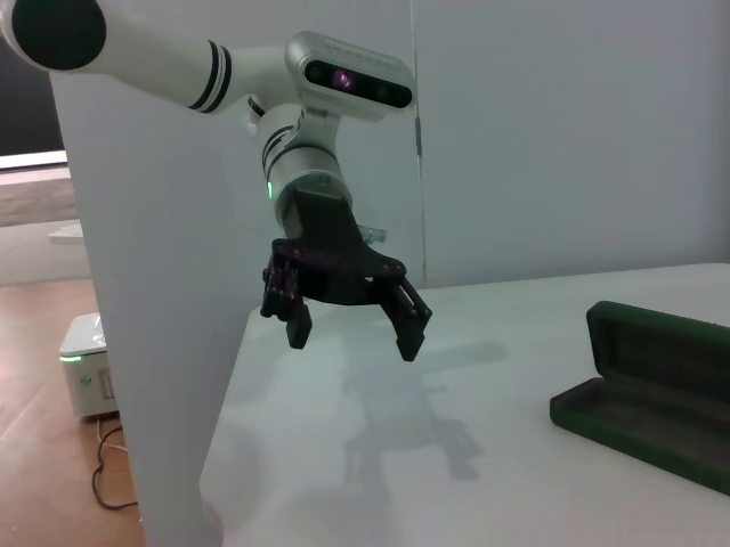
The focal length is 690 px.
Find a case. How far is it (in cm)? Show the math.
Pixel: (656, 389)
Edges: (636, 457), (692, 319)
Apparent size = sqrt((692 - 636)**2 + (457 - 319)**2) = 149 px
Physical size ~ 11.1 cm
Distance from the camera = focal length * physical size / apparent size = 690 * 11.1 / 149 = 51.4 cm
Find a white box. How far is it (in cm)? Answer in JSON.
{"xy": [90, 365], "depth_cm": 198.7}
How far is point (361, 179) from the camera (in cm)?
77.0
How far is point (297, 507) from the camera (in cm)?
42.7
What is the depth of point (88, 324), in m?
2.16
